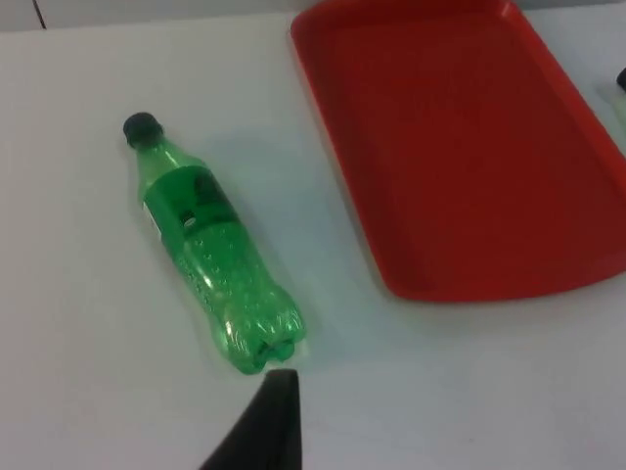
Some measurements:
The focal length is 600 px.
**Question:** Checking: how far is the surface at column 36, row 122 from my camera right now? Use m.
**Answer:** 0.539m

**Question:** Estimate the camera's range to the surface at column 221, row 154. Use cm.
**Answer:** 53.4cm

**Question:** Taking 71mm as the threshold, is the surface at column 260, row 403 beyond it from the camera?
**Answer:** yes

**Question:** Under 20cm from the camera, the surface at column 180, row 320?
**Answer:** no

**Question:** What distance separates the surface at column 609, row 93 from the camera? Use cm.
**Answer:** 61.1cm

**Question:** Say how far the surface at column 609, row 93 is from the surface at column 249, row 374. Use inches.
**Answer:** 18.2in

